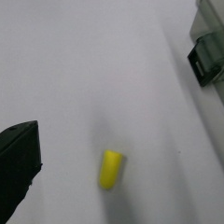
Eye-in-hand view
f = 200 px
The small yellow plug at column 110, row 169 appears at a camera distance of 13 centimetres.
